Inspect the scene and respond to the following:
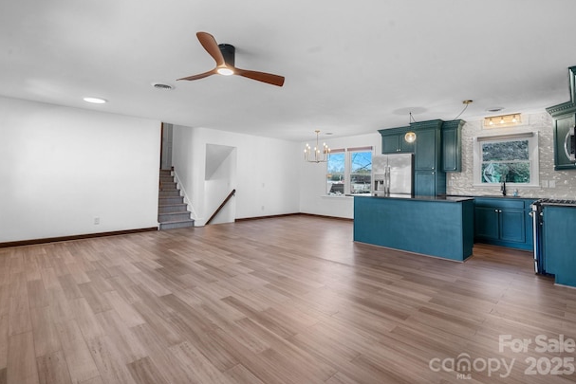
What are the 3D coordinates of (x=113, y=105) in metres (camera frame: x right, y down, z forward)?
(-3.26, -1.62, 5.06)

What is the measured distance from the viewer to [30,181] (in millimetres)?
4917

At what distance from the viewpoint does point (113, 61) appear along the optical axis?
10.2 feet

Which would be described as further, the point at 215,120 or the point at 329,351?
the point at 215,120

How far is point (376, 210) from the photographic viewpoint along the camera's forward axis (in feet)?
16.3

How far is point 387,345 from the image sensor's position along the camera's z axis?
1.95 metres

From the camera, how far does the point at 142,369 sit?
172 cm

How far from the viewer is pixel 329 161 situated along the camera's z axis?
8835 millimetres

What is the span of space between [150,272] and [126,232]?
303 cm

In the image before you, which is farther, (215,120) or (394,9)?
(215,120)

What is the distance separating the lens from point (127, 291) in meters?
2.89

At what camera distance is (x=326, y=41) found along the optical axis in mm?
2591

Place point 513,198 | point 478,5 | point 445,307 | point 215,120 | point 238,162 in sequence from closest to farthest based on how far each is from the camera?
point 478,5 → point 445,307 → point 513,198 → point 215,120 → point 238,162

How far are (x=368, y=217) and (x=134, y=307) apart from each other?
12.9 feet

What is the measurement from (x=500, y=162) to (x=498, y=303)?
4.01 meters

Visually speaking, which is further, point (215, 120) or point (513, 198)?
point (215, 120)

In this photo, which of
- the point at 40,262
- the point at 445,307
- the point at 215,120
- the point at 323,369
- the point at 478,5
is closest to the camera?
the point at 323,369

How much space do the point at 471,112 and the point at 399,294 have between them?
4198mm

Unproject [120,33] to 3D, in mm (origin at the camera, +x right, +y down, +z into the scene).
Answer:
(-1566, -1489, 2529)

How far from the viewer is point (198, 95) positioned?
14.3 ft

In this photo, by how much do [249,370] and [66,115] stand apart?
594cm

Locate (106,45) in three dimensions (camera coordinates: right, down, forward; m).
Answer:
(-1.86, -1.50, 2.77)

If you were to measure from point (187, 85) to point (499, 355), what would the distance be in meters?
4.48
